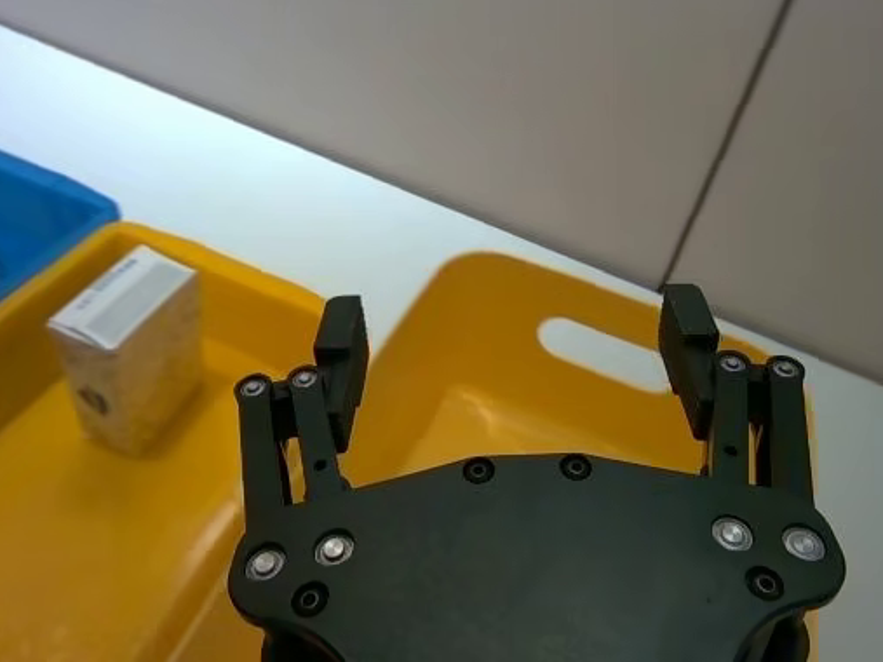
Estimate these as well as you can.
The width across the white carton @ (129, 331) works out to 3.5 inches.
